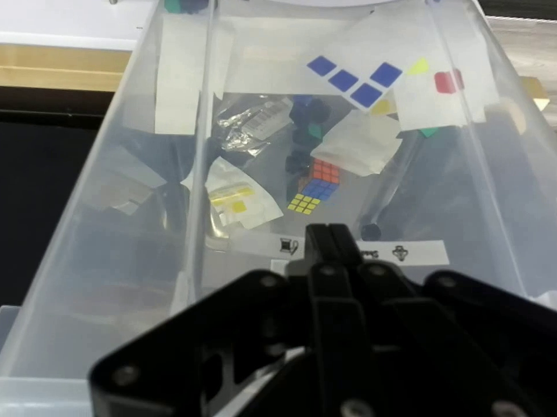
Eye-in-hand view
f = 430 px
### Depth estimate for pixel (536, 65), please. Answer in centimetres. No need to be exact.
The depth is 138 cm.

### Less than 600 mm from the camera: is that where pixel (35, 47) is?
Yes.

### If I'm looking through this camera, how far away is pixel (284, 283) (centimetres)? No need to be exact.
Estimated at 12 cm.

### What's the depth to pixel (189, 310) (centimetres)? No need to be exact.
Somewhere near 11 cm.

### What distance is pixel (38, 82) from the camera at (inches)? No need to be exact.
That's 16 in.

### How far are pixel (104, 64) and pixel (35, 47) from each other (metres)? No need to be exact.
About 0.07 m apart.

